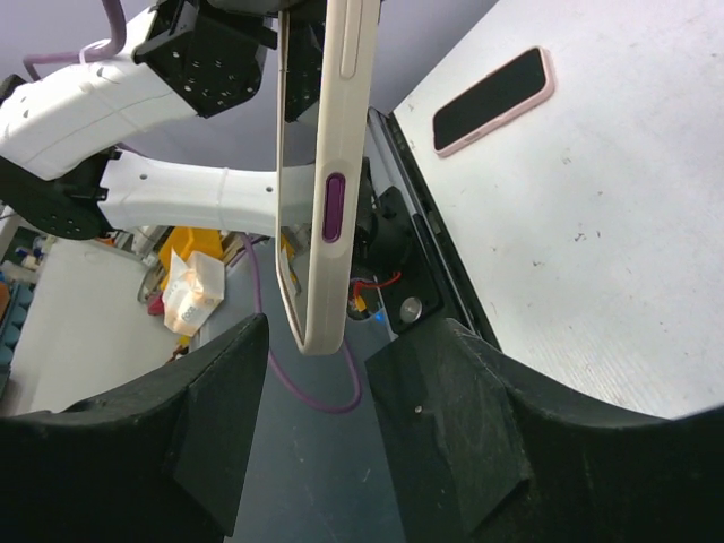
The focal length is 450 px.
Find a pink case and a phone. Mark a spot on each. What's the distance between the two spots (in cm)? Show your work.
Pink case: at (546, 91), depth ≈ 45.5 cm
Phone: at (524, 84), depth ≈ 47.6 cm
Offset across the image ≈ 2.2 cm
Depth offset = 47.6 − 45.5 = 2.1 cm
Straight-line distance = √(offset across the image² + depth offset²) = √(2.2² + 2.1²) = 3.0 cm
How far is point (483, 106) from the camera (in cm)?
51.1
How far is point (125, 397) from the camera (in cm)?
7.8
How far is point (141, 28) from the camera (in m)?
0.287
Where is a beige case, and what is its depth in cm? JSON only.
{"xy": [345, 95], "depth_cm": 10.7}
